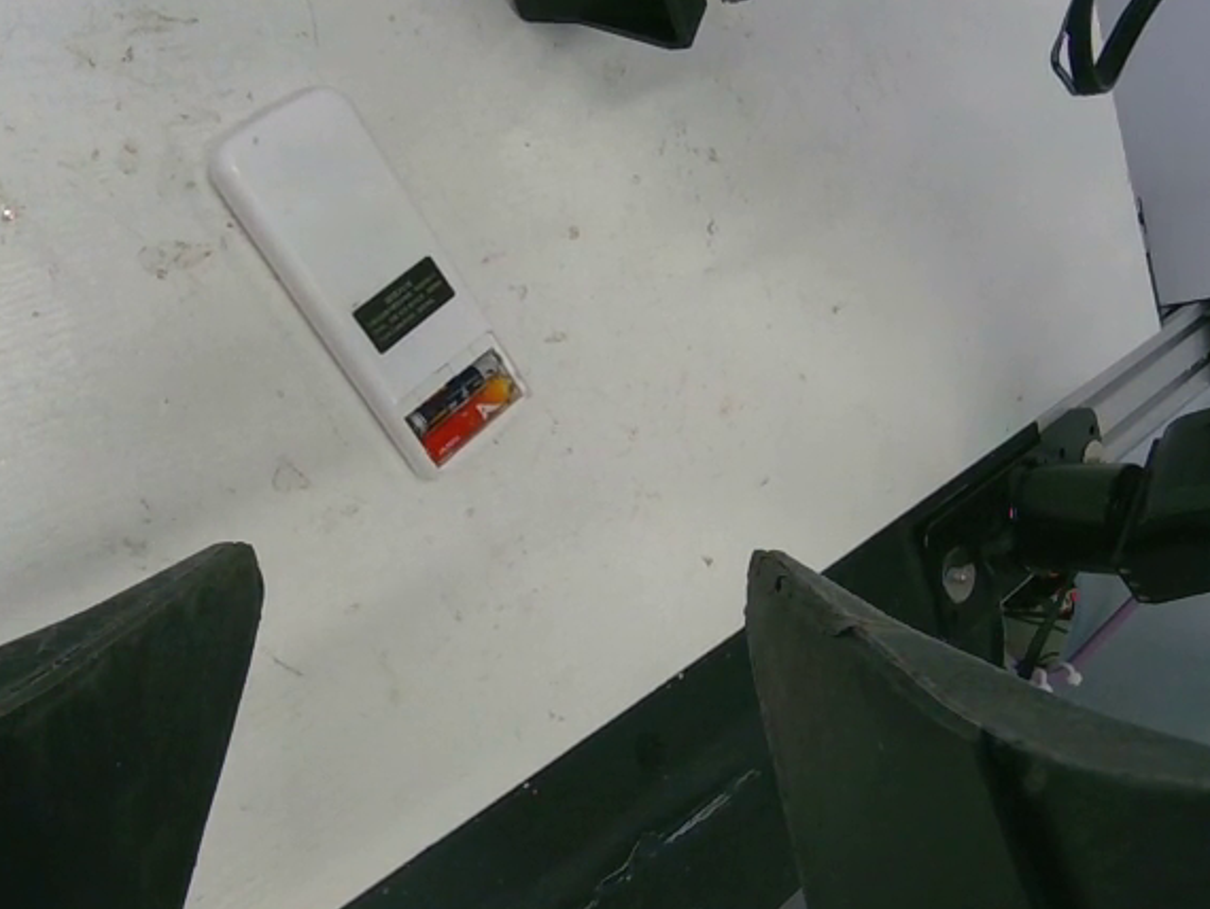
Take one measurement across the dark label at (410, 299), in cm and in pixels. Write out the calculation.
Physical size ≈ 3.4 cm
Opposite edges: (367, 332), (442, 276)
Size in pixels = sqrt((442 - 367)^2 + (332 - 276)^2) = 94 px
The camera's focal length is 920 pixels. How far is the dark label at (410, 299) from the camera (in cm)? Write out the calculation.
Depth = focal length * physical size / size in pixels = 920 * 3.4 / 94 = 33.3 cm
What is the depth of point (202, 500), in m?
0.296
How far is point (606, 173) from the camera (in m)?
0.386
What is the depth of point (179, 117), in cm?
29.3
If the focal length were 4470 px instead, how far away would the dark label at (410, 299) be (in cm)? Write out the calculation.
Depth = focal length * physical size / size in pixels = 4470 * 3.4 / 94 = 161.7 cm
